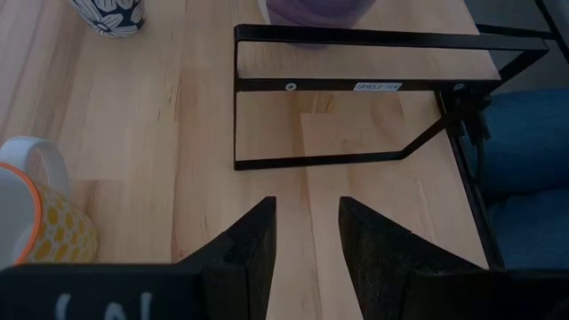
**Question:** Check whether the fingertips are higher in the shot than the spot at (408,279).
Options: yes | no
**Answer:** yes

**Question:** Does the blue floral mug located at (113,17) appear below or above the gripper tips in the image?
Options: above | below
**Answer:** above

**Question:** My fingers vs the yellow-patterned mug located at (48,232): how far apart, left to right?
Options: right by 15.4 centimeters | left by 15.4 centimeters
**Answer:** left by 15.4 centimeters

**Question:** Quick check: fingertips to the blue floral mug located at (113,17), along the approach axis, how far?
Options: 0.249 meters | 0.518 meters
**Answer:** 0.249 meters

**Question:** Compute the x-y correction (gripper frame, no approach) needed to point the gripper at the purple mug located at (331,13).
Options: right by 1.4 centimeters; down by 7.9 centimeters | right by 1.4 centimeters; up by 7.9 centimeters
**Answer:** right by 1.4 centimeters; up by 7.9 centimeters

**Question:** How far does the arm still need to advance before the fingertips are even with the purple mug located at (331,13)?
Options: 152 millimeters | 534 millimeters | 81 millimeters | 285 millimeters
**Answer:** 81 millimeters

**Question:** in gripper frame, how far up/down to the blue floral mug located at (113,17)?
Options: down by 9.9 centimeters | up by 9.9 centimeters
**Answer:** up by 9.9 centimeters

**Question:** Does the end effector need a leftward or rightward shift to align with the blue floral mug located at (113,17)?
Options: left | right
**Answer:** left

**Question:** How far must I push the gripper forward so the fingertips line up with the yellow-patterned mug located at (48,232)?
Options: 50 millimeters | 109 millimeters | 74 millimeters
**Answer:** 50 millimeters

